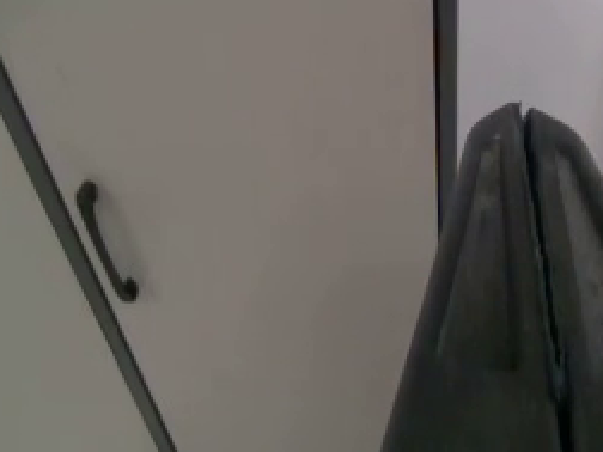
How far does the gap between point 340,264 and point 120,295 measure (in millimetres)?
153

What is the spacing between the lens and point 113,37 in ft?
1.458

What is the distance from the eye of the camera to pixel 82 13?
43.7 cm

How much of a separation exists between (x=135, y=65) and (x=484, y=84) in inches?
15.59

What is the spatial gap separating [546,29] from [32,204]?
450 millimetres

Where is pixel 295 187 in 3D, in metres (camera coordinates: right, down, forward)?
(-0.003, -0.024, 0.499)

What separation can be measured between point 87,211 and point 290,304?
150mm

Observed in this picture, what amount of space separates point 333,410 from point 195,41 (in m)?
0.356

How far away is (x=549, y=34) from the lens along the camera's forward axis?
0.697 meters

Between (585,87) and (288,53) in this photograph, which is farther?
(585,87)

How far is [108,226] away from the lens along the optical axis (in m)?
0.549

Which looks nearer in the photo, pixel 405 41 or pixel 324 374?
pixel 405 41

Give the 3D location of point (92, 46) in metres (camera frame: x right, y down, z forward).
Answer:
(-0.111, -0.098, 0.451)

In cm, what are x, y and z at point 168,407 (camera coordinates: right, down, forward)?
(-10.5, 14.9, 69.7)

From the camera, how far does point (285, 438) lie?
71.4 centimetres

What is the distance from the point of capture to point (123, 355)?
0.648 metres

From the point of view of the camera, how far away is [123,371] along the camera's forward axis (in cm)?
66.4

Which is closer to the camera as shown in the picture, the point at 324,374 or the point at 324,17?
the point at 324,17

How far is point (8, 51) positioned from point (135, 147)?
8.4 centimetres

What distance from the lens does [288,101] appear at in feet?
1.488

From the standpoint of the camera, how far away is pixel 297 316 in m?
0.590
